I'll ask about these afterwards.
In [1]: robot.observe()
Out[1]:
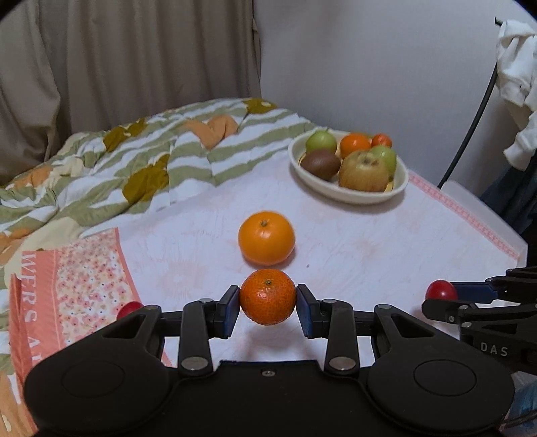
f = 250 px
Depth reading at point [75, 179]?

That's 62.7 centimetres.

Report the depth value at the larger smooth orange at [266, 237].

The larger smooth orange at [266, 237] sits about 24.2 centimetres away.

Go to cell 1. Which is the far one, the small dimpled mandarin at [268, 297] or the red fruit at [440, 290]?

The red fruit is further.

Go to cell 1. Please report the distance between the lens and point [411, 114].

It's roughly 73.8 centimetres from the lens.

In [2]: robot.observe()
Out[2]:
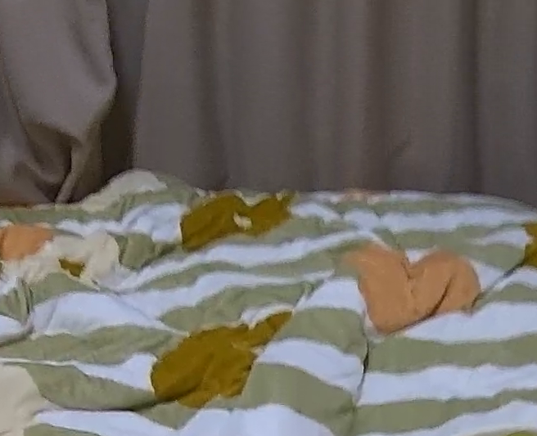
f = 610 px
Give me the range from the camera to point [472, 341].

Point [472, 341] sits about 84.2 centimetres away.

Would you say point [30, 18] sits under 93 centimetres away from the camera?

nope

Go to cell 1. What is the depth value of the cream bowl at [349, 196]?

Close to 31.9 centimetres.

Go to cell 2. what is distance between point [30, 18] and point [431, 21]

My estimate is 87.8 centimetres.

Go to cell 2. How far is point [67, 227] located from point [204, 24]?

Looks like 53.7 centimetres.

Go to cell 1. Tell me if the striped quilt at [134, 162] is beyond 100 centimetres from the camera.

nope

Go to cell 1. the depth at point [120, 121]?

Its depth is about 109.4 centimetres.

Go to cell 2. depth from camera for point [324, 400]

Looks like 70.0 centimetres.

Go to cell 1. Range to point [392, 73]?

70.5 centimetres or so.

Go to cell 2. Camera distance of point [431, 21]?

The depth is 131.7 centimetres.

